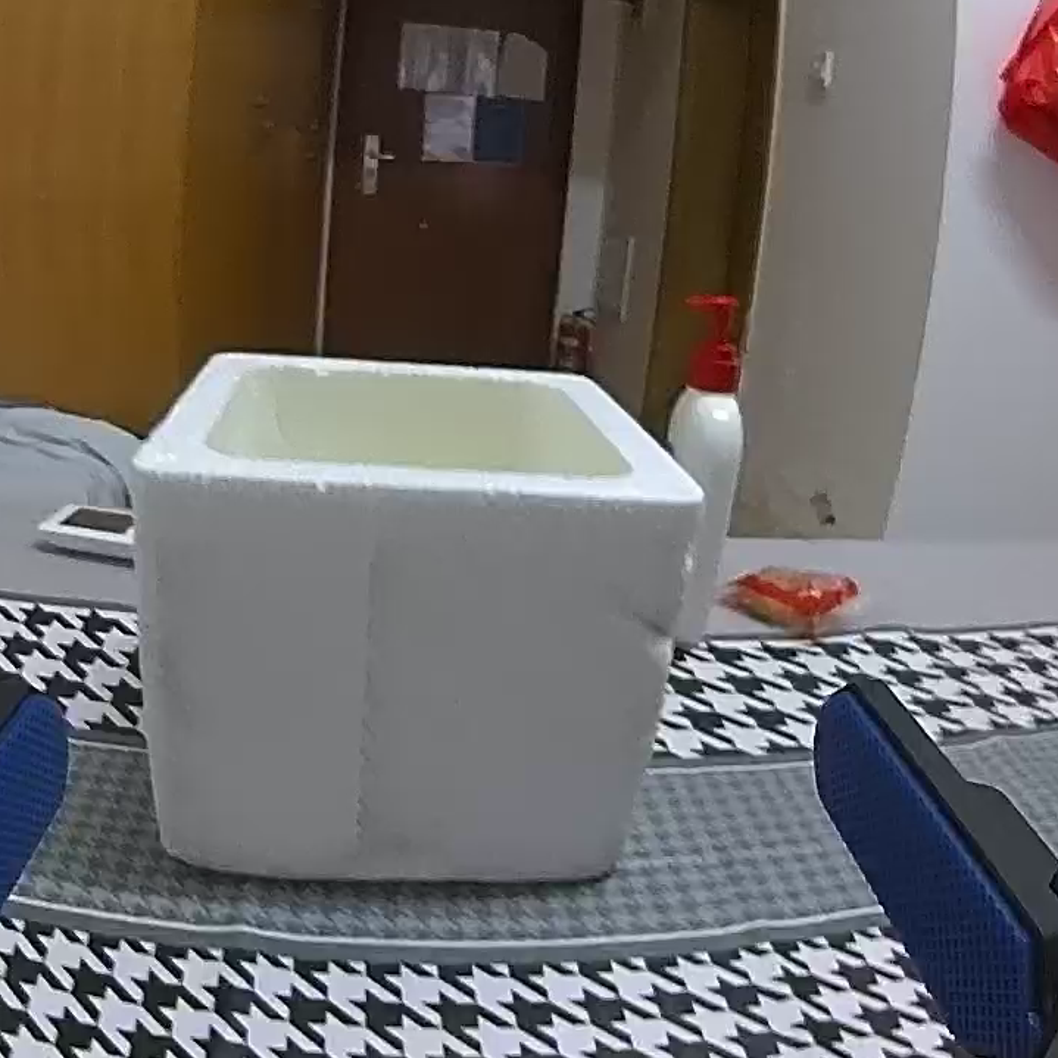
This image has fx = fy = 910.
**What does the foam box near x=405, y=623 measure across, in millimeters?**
Roughly 173 mm.

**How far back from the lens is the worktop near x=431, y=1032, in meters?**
Roughly 0.242 m.

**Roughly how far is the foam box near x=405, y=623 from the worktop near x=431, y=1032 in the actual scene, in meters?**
Roughly 0.137 m.

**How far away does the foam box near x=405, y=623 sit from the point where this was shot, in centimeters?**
Roughly 27.0 cm.

